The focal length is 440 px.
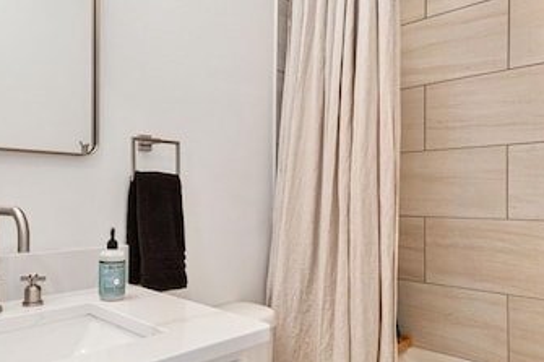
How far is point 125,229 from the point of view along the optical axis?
122cm

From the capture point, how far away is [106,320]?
0.93 meters

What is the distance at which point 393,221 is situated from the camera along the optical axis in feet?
4.72

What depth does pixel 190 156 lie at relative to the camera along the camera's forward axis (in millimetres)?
1432

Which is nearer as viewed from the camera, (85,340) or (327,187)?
(85,340)

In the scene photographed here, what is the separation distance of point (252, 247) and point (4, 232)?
2.97ft

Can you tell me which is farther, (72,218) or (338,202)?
(338,202)

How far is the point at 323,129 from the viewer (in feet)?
5.22

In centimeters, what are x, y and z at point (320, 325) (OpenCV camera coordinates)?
(15, 48, 151)

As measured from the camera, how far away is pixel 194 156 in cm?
144

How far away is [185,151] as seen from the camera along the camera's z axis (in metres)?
1.42

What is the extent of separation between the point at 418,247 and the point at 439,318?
0.99 ft

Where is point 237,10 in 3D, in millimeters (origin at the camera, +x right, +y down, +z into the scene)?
(-136, -606, 1619)

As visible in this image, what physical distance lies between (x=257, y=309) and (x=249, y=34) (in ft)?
3.22

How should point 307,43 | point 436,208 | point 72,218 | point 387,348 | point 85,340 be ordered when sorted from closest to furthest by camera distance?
point 85,340 → point 72,218 → point 387,348 → point 307,43 → point 436,208

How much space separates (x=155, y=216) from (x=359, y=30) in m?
0.88

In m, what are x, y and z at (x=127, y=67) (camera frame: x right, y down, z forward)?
(-0.42, -0.33, 1.24)

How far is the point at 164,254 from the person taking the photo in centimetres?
123

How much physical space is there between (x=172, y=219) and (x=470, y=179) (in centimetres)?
124

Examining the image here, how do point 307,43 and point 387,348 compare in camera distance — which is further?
point 307,43

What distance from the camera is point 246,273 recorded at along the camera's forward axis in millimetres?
1625

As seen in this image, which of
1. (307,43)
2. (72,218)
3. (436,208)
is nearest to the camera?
(72,218)

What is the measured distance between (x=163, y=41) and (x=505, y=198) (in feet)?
4.54
